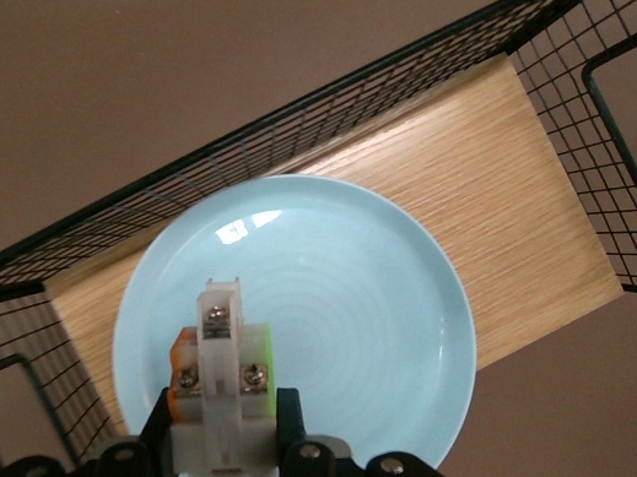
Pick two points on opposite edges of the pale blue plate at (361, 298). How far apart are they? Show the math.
Physical size ≈ 18.0 cm
Edges: (127, 290), (474, 340)
Apparent size = √((474 - 127)² + (340 - 290)²) = 351 px
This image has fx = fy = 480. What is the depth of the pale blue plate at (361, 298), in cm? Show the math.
Distance from the camera = focal length × physical size / apparent size = 480 × 18.0 / 351 = 24.6 cm
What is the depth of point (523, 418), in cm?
42.2
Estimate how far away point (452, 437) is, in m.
0.25
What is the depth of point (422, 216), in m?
0.26
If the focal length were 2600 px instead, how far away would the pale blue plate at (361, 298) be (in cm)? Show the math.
Distance from the camera = focal length × physical size / apparent size = 2600 × 18.0 / 351 = 133.3 cm
